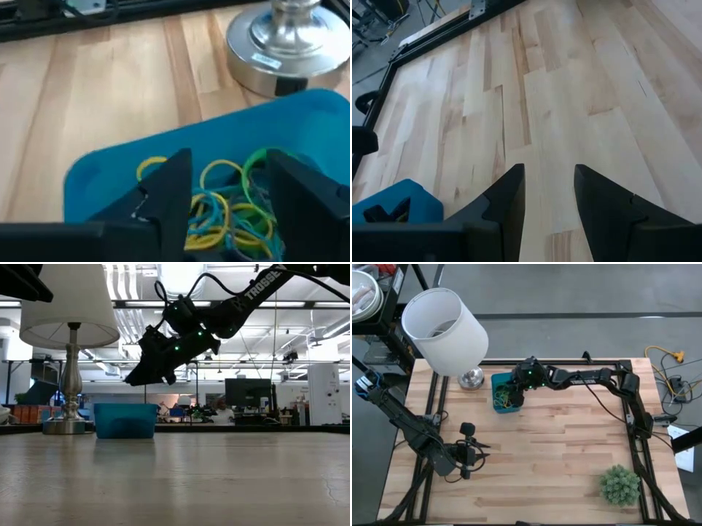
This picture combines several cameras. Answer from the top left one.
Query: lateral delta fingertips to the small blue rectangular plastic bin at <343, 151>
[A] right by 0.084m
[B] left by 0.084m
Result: A
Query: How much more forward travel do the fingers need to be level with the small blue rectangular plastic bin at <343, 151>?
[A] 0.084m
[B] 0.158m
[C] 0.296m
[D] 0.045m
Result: A
